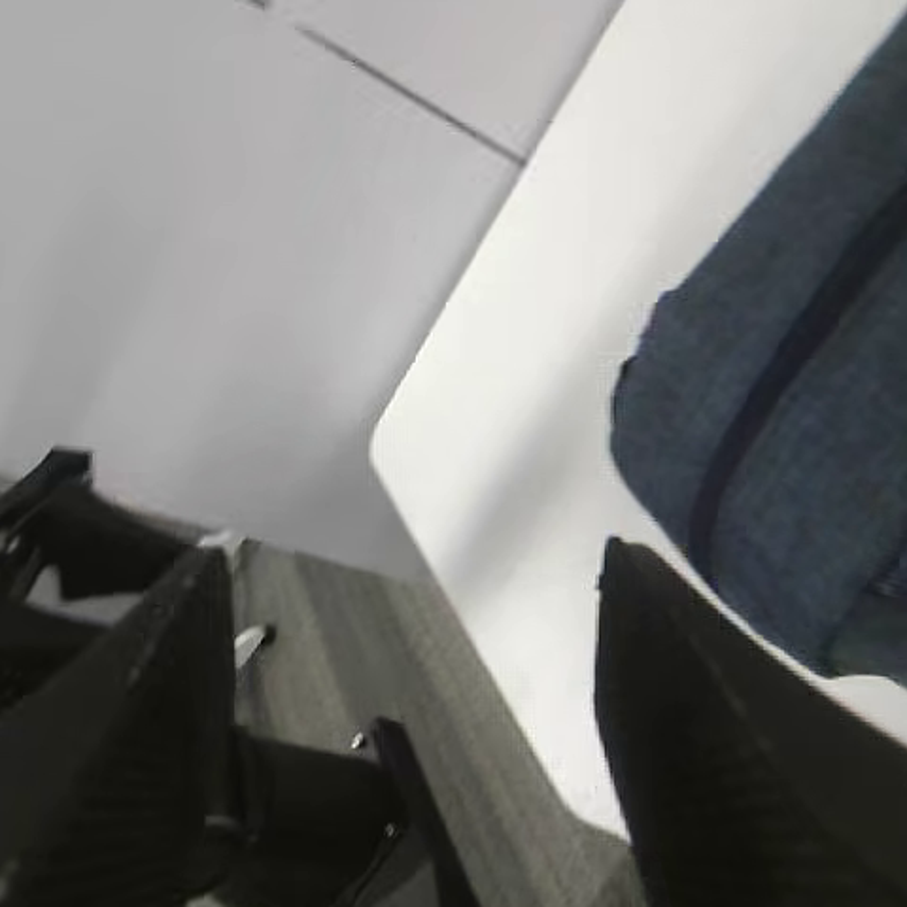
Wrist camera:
Query: If I wanted my jaws lined up with the bag located at 832,361, how far would I slide sideways in centimetres? Leave out the unit. Positive means right.
Result: 11.3
Query: how far in front of the tool tip is the bag located at 832,361, along the approach
(Unit: centimetres) Leave out the unit.
Result: 12.7
